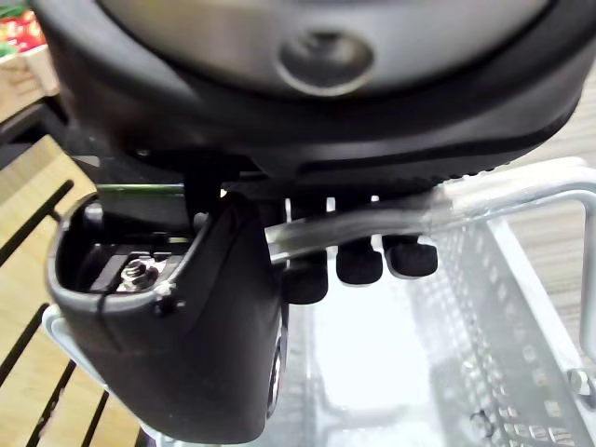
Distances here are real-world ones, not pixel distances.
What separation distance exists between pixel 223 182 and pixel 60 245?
3.8 cm

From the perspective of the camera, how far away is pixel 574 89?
51 millimetres

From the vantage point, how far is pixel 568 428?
5.84 inches

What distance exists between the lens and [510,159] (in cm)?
6.6

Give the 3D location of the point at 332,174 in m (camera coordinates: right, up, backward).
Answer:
(0.007, 0.012, -0.065)

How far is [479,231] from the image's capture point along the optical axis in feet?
0.67

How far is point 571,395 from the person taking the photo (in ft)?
0.47

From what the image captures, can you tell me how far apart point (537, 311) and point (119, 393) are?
20.3cm

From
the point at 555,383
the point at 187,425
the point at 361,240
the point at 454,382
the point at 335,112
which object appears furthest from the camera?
the point at 454,382

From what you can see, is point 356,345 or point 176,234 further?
point 356,345

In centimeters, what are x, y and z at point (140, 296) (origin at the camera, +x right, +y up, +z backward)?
(-2.9, -1.2, -5.0)

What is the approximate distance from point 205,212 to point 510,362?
0.23 m

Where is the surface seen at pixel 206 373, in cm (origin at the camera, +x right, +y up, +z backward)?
(-2.2, -3.4, -6.5)

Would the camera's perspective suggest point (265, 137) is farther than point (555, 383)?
No

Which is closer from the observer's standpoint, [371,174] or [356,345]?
[371,174]

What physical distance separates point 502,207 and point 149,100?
108mm

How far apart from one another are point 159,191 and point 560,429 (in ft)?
0.77

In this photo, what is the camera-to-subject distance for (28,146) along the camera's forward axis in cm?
44.8

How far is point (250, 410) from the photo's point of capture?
0.08 m

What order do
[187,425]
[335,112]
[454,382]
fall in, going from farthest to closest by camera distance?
[454,382] > [187,425] > [335,112]

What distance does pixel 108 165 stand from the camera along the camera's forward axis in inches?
2.48

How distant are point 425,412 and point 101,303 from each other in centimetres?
34.4

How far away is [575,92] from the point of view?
53 mm
